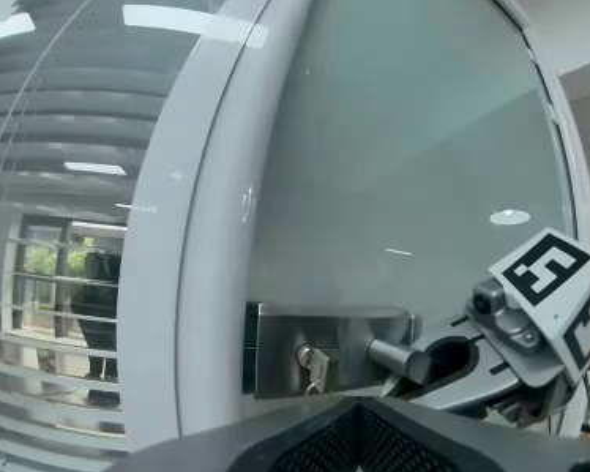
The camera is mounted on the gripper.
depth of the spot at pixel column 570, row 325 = 2.8 inches
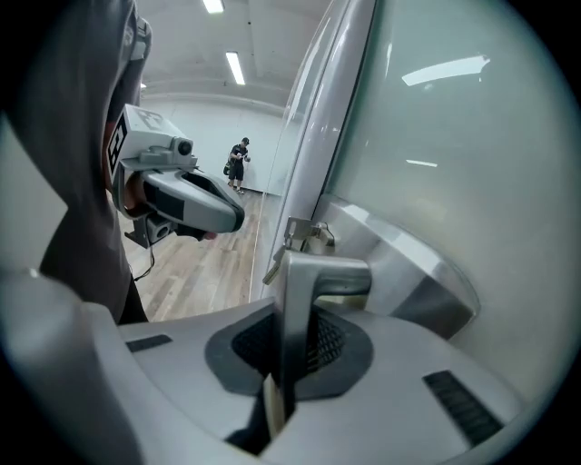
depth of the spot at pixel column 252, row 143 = 153.5 inches
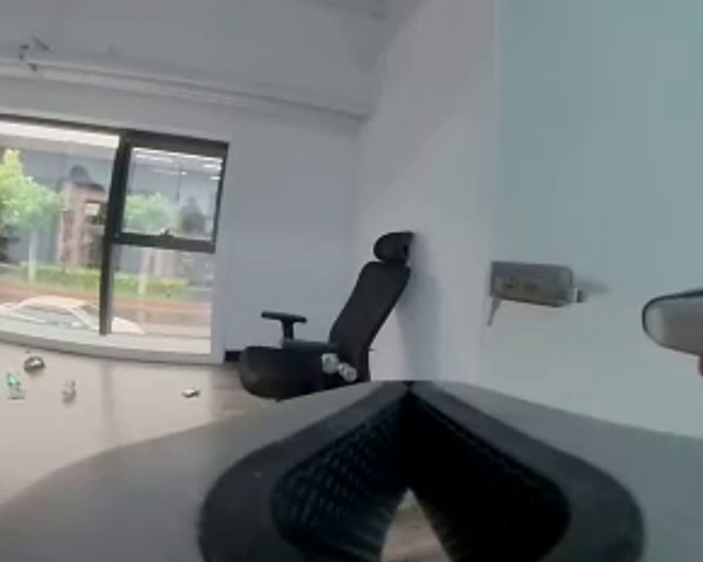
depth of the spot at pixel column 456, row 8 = 55.2 inches
